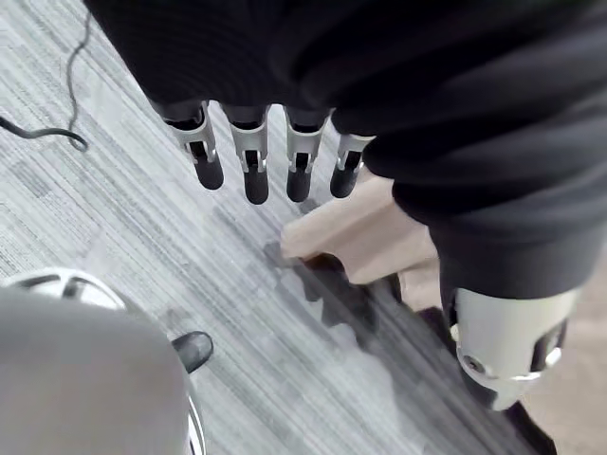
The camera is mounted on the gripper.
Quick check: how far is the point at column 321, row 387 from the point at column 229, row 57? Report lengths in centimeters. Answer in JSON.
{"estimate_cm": 63.3}
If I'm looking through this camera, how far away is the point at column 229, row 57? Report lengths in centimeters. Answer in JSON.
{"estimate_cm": 7.0}
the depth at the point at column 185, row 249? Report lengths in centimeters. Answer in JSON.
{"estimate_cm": 57.7}
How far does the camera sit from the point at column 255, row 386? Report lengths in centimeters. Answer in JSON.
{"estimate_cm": 55.9}
